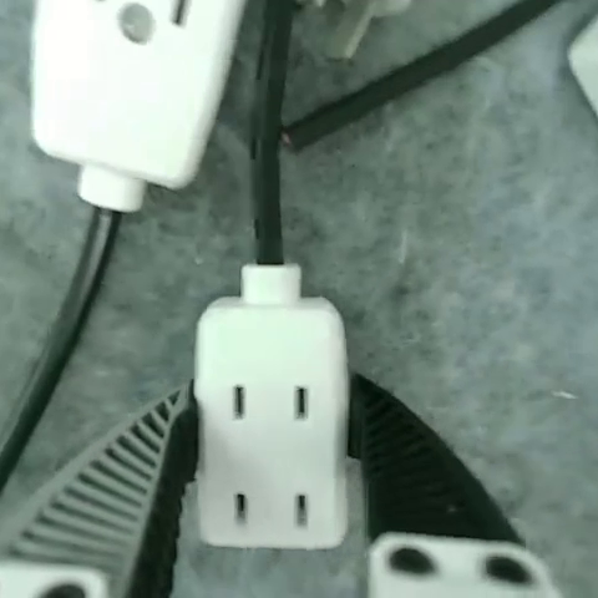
The estimated length of the white outlet socket located at (269, 469) is 0.055 meters.
Measured across, the white outlet socket located at (269, 469) comes to 0.029 meters.
The estimated depth of the white outlet socket located at (269, 469) from the camera is 0.109 meters.
